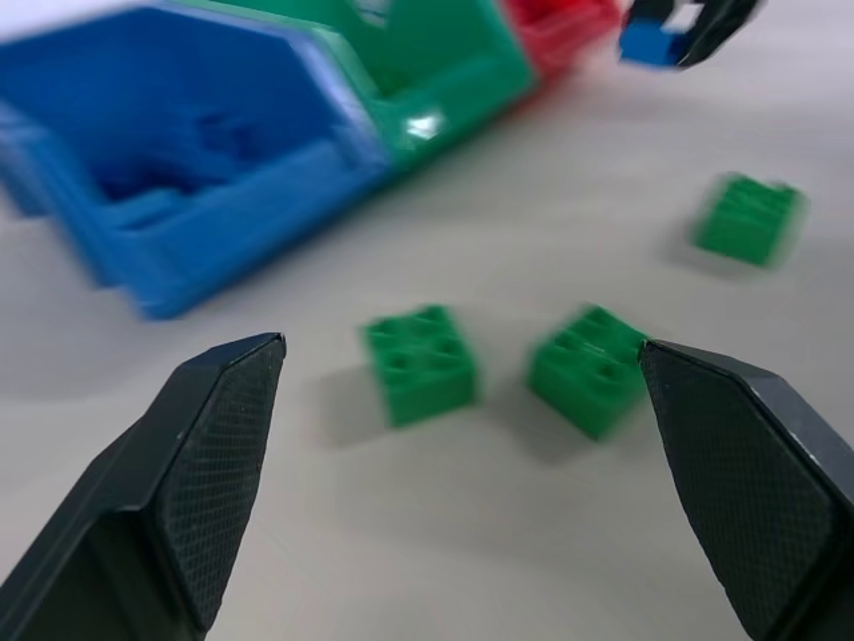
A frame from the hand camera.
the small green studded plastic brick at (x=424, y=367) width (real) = 3.0 centimeters
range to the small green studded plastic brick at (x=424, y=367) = 16.4 centimeters
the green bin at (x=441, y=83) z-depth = 25.2 centimeters
